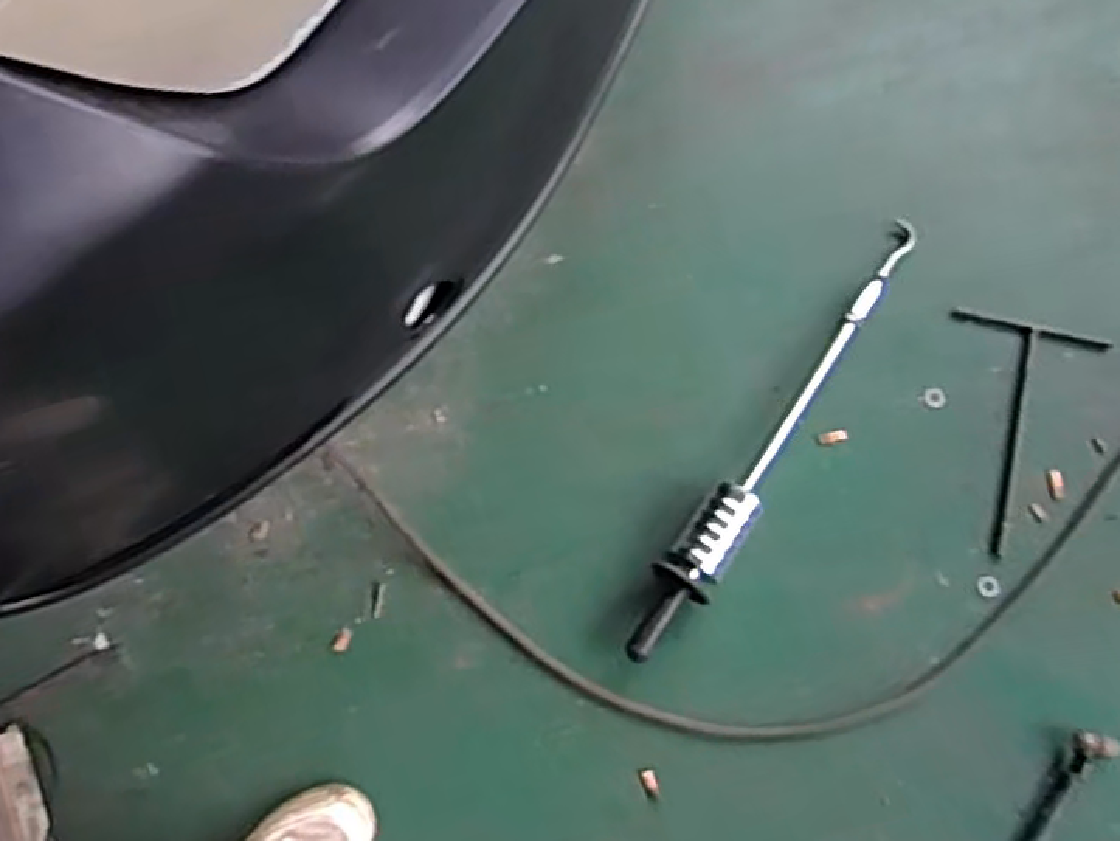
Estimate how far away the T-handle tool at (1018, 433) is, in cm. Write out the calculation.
Edges: (956, 307), (998, 559)
Physical size across the line of sight ≈ 30.0 cm
Size in pixels = √((998 − 956)² + (559 − 307)²) = 255 px
Focal length ≈ 1050 px
Distance = focal length × physical size ÷ size in pixels = 1050 × 30.0 ÷ 255 = 123.5 cm
